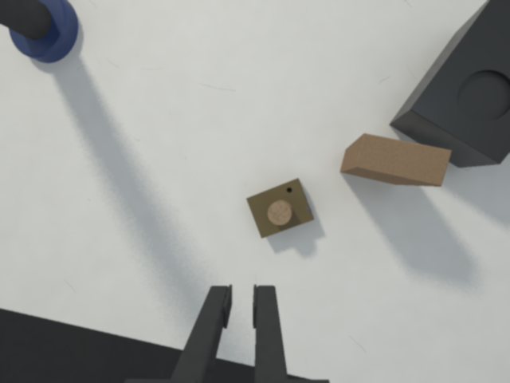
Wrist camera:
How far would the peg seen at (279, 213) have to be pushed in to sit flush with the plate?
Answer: around 2.1 cm
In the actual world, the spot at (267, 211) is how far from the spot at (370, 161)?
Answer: around 13.3 cm
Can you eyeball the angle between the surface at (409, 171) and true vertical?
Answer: around 90 degrees
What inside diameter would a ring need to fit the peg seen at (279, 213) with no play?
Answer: around 2.4 cm
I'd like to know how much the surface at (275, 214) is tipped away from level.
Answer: around 0 degrees
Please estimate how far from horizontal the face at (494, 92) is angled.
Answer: around 0 degrees
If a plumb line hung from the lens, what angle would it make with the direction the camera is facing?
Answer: around 11 degrees
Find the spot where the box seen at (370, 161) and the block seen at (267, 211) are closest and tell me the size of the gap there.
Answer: around 4.4 cm
